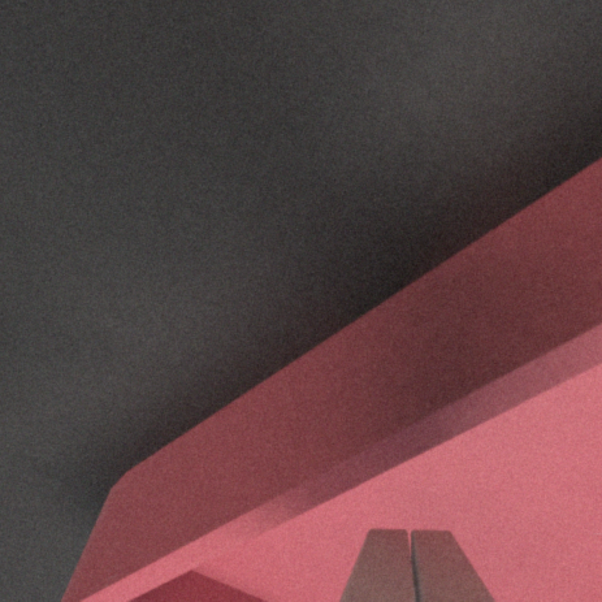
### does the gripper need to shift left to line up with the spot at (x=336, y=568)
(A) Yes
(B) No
A

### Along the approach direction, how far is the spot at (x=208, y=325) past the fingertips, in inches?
0.4 in

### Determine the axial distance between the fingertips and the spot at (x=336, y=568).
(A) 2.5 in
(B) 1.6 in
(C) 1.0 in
B

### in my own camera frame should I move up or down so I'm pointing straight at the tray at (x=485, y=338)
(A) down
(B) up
B

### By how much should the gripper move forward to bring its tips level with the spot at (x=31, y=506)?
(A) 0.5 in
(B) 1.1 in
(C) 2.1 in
B

